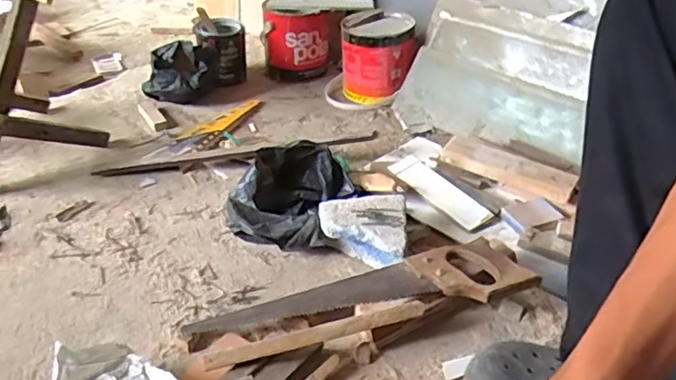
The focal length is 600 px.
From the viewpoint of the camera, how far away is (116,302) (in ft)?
2.570

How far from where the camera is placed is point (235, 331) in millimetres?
728

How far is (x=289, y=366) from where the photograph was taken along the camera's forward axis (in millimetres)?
680

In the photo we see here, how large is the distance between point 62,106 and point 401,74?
0.695 m

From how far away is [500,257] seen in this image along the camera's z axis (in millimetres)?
768

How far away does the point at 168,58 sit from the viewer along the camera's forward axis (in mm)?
1215

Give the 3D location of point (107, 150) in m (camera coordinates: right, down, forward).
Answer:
(-0.416, -0.072, 1.069)

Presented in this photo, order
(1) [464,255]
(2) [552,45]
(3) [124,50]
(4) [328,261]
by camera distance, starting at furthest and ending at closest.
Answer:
(3) [124,50] > (2) [552,45] > (4) [328,261] > (1) [464,255]

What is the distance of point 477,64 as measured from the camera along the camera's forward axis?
1184mm

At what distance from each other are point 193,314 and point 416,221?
1.213 feet

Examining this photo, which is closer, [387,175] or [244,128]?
[387,175]

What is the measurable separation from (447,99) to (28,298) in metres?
0.806

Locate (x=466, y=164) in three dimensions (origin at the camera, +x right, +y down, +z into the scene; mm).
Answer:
(216, -43, 1013)

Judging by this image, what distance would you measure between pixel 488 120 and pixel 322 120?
1.061ft

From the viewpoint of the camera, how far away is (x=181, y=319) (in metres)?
0.760

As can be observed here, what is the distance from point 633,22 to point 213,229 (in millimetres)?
629

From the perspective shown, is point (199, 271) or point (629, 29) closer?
point (629, 29)

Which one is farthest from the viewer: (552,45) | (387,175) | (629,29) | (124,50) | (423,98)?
(124,50)

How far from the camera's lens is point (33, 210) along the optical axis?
3.067 feet

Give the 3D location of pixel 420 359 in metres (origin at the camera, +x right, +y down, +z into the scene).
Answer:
(0.099, 0.204, 0.725)

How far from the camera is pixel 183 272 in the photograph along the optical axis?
2.712 ft

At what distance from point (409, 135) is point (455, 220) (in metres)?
0.287

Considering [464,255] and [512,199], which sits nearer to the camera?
[464,255]
